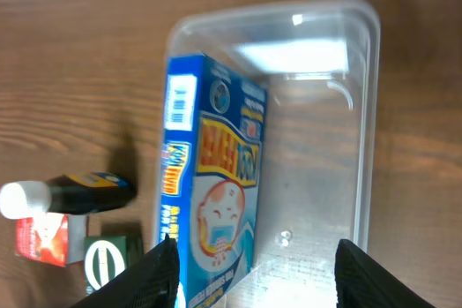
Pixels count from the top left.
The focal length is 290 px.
Operator: Between the green Panadol box seen at column 113, row 251 and the image centre, which has the smaller pixel x-coordinate, the centre or the object?
Robot: the object
Operator: What sign is the green Panadol box seen at column 113, row 251's horizontal offset from centre if rightward counts as positive, positive or negative?
Robot: negative
Operator: Which side of the bottle seen at column 76, row 194 would you tap to send it toward the middle of the picture, right or left?
Robot: left
